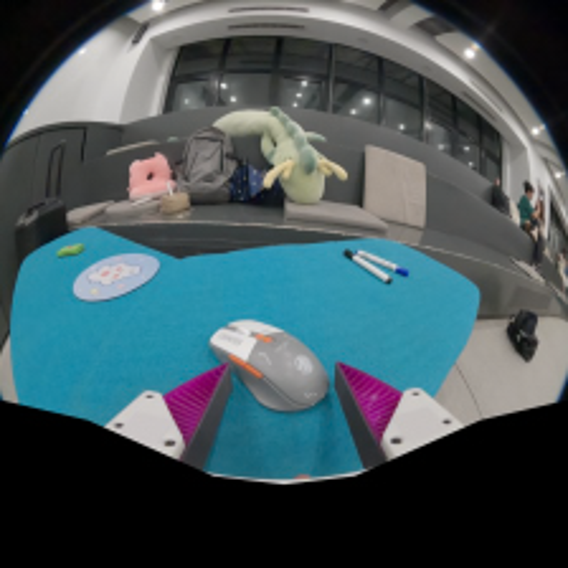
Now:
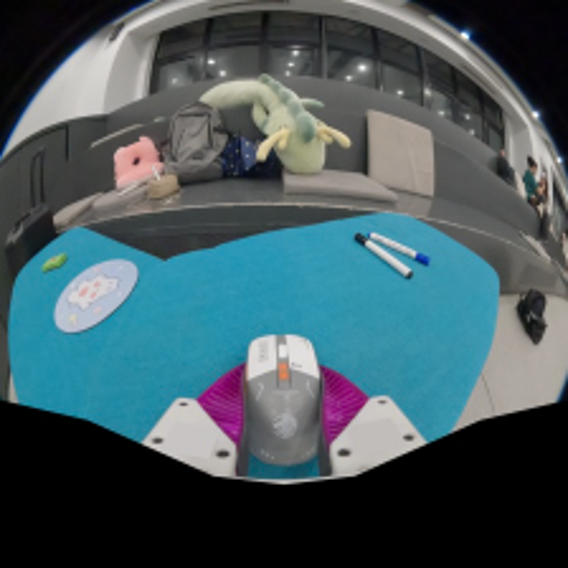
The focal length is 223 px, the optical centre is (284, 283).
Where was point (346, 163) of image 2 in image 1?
[343, 196]
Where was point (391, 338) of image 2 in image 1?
[369, 320]
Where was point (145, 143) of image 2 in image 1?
[160, 160]
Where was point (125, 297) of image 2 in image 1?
[148, 279]
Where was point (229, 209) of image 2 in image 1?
[236, 227]
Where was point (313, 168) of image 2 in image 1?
[312, 198]
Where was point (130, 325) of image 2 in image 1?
[152, 298]
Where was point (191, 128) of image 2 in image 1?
[205, 151]
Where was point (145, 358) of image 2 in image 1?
[166, 320]
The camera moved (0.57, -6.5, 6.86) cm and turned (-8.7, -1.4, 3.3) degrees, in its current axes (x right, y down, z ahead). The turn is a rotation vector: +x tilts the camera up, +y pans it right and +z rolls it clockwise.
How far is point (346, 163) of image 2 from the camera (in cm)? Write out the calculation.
Same point in image 1: (343, 196)
Lens distortion: too large to triangulate
Estimated depth ≈ 108.1 cm
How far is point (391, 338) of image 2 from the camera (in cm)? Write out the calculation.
Same point in image 1: (369, 320)
Lens distortion: too large to triangulate
Estimated depth ≈ 23.8 cm
